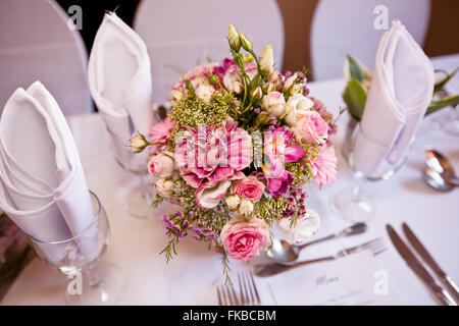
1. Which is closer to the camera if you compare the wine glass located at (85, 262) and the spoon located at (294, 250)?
wine glass
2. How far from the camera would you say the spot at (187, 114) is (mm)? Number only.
410
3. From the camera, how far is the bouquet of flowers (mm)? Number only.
390
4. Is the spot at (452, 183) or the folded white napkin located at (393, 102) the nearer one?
folded white napkin located at (393, 102)
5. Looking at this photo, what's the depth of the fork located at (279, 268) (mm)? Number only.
522
